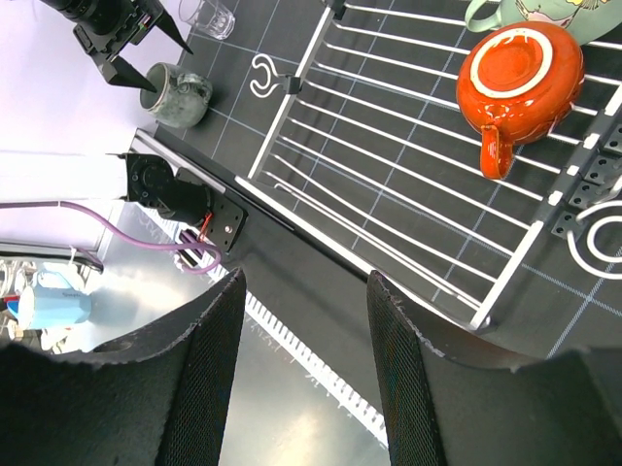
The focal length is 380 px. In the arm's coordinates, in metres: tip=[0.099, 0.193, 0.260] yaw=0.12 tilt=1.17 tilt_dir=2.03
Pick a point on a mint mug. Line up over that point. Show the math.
Mint mug: pixel (588, 19)
Spot straight below the gripper: (481, 292)
Offset right in the image: about 0.101 m
Offset up in the image: about 0.184 m
Image right, in the arm's axes = (cos(yaw), sin(yaw)) = (cos(0.12), sin(0.12)) = (0.993, 0.120)
Image up, in the arm's axes = (-sin(yaw), cos(yaw)) = (-0.120, 0.993)
Move = offset right * image right + offset up * image up = 0.101 * (0.993, 0.120) + 0.184 * (-0.120, 0.993) = (0.078, 0.195) m
Goal = tip + move = (0.099, 0.193) + (0.078, 0.195) = (0.177, 0.388) m
Distance to move = sqrt(0.078^2 + 0.195^2) = 0.210 m
Lined up already (within 0.02 m)? 0.210 >= 0.02, so no
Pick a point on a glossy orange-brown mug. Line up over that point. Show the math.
Glossy orange-brown mug: pixel (521, 77)
Spot straight below the gripper: (481, 292)
Offset right in the image: about 0.062 m
Offset up in the image: about 0.139 m
Image right, in the arm's axes = (cos(yaw), sin(yaw)) = (cos(0.12), sin(0.12)) = (0.993, 0.120)
Image up, in the arm's axes = (-sin(yaw), cos(yaw)) = (-0.120, 0.993)
Move = offset right * image right + offset up * image up = 0.062 * (0.993, 0.120) + 0.139 * (-0.120, 0.993) = (0.045, 0.145) m
Goal = tip + move = (0.099, 0.193) + (0.045, 0.145) = (0.144, 0.338) m
Distance to move = sqrt(0.045^2 + 0.145^2) = 0.152 m
Lined up already (within 0.02 m)? 0.152 >= 0.02, so no
